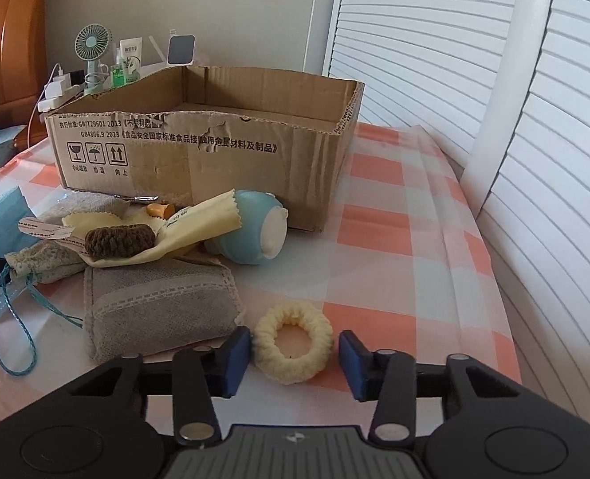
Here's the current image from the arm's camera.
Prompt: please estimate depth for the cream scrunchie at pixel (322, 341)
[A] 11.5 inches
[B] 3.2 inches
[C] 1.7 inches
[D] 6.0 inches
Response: D

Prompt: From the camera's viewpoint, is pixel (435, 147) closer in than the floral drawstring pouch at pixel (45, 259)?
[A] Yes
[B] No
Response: B

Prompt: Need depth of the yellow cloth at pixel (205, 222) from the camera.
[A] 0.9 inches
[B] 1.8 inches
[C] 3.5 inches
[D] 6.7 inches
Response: D

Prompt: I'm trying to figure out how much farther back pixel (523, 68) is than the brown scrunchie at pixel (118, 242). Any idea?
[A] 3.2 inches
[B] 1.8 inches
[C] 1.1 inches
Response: A

